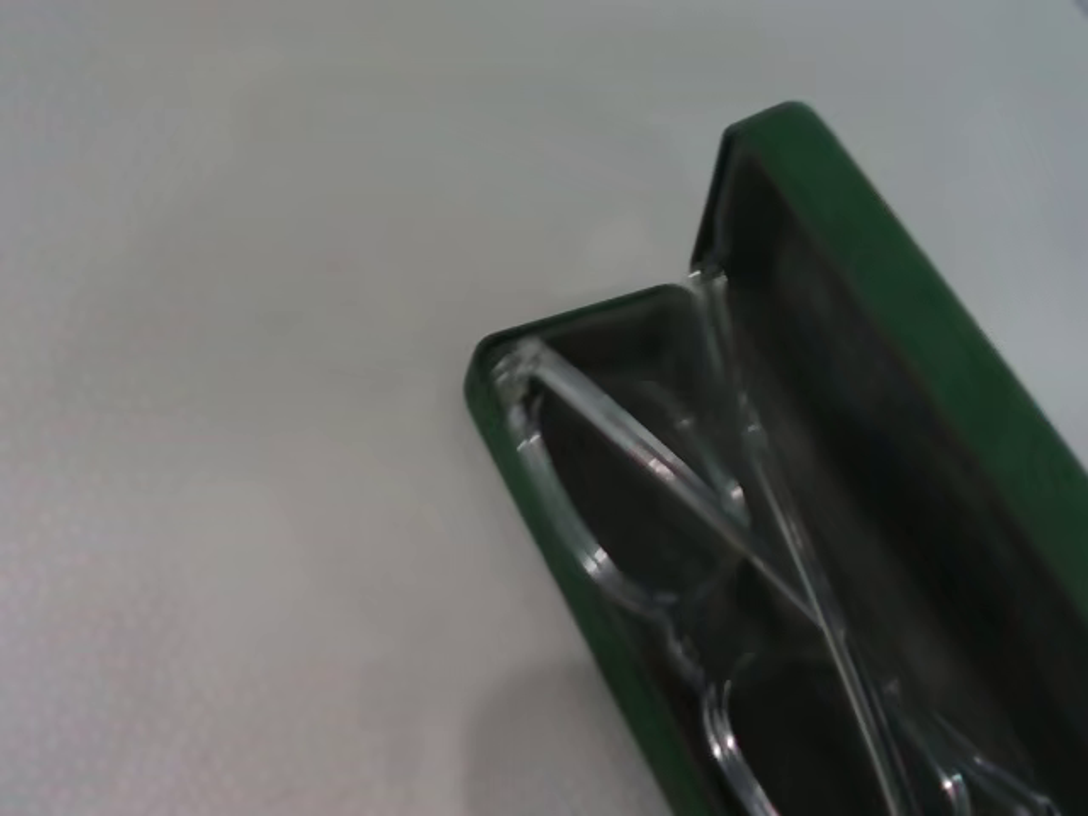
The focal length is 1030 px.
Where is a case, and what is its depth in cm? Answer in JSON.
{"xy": [884, 223], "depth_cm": 19.8}
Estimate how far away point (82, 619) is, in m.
0.196
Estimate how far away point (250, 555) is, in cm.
21.0
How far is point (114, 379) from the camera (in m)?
0.222
